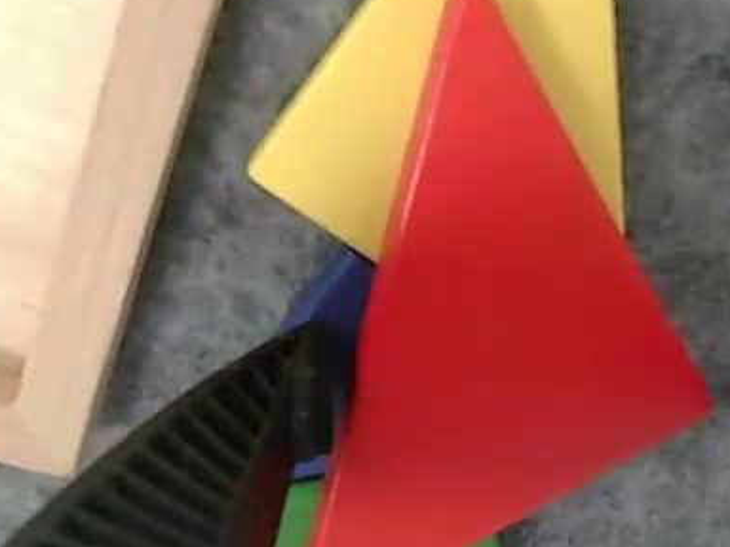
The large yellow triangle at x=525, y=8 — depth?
10.8 cm
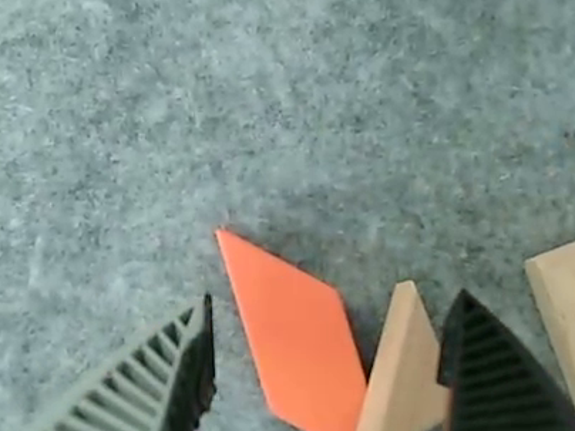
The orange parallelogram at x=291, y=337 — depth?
15.8 cm
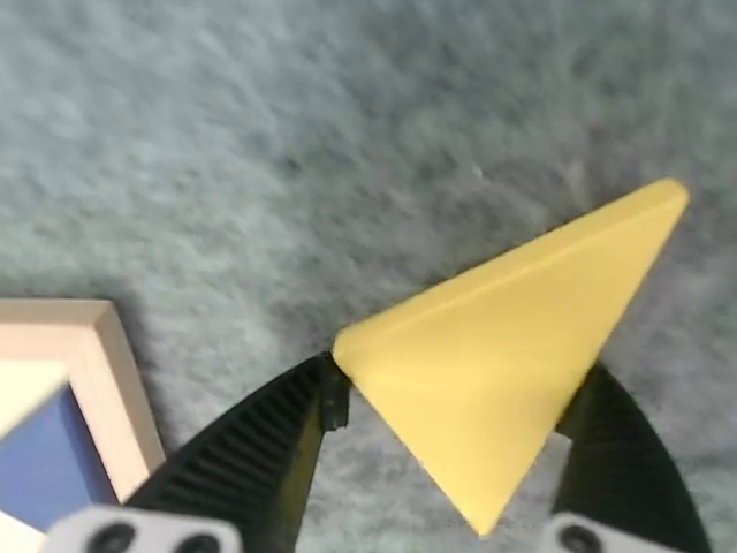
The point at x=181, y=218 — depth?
9.4 cm
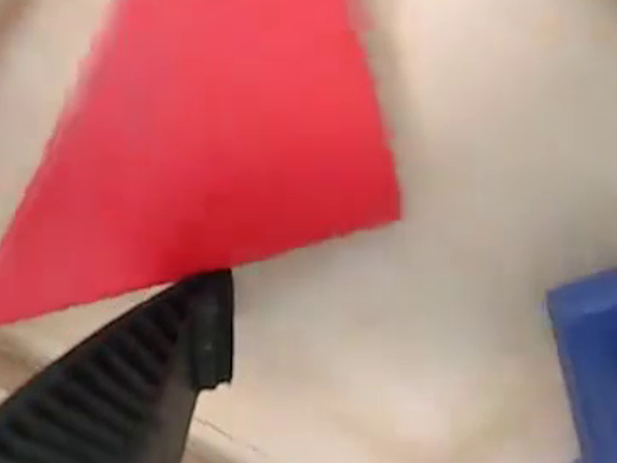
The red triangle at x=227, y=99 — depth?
10.2 cm
